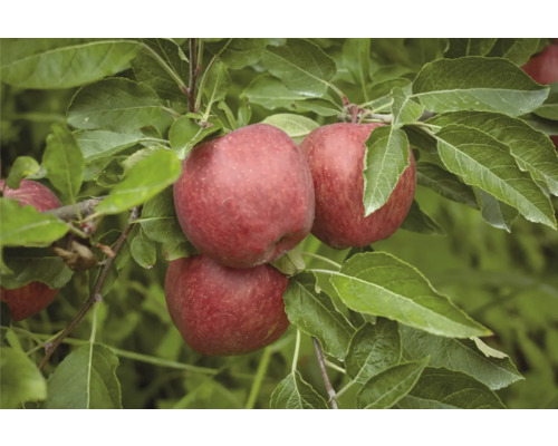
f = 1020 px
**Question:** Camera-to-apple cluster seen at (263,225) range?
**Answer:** Roughly 52.4 centimeters

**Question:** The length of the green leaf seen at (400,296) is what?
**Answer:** Roughly 8.2 centimeters

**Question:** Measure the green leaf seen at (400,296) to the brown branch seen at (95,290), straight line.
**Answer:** Roughly 17.1 centimeters

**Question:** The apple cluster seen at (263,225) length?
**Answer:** Roughly 15.1 centimeters

